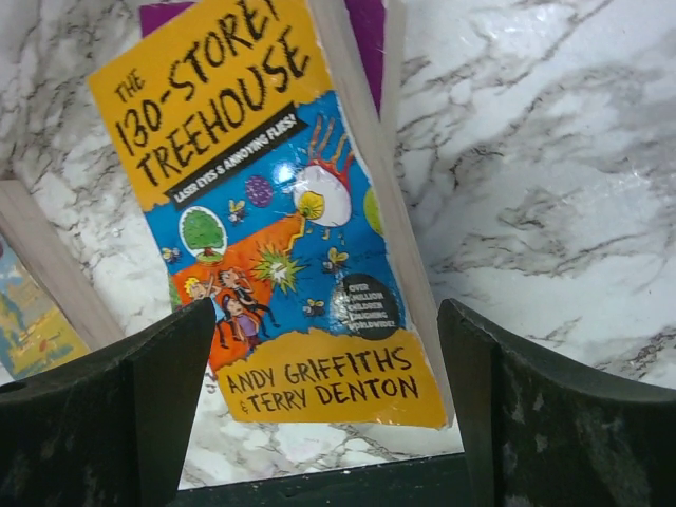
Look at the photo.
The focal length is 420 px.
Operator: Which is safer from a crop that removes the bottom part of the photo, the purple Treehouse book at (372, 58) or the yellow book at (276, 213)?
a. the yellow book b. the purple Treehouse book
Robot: b.
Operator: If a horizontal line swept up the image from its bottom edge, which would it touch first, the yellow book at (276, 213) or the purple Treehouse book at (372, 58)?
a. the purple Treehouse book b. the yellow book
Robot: b.
